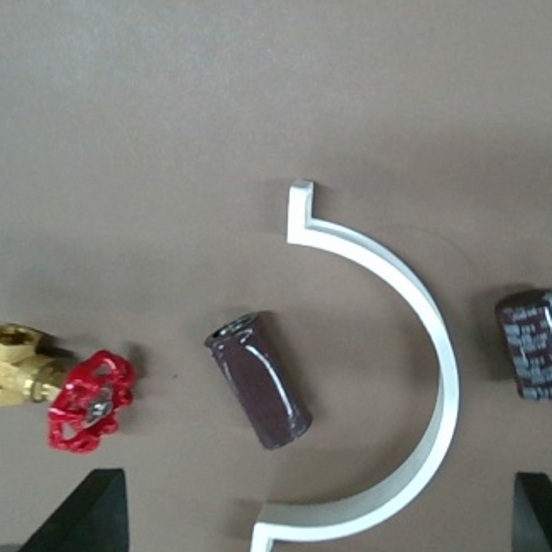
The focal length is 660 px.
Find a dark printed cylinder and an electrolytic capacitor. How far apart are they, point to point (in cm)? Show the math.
Dark printed cylinder: pixel (537, 344), depth ≈ 29.9 cm
Electrolytic capacitor: pixel (261, 380), depth ≈ 31.3 cm
Offset across the image ≈ 12.9 cm
Depth offset = 31.3 - 29.9 = 1.4 cm
Total distance = sqrt(offset across the image^2 + depth offset^2) = sqrt(12.9^2 + 1.4^2) = 13.0 cm
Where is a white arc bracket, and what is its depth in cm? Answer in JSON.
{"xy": [447, 385], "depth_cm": 31.0}
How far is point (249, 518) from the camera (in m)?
0.36
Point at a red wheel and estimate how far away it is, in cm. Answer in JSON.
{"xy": [68, 390], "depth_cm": 29.6}
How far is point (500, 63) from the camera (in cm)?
29.9
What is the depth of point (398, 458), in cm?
34.5
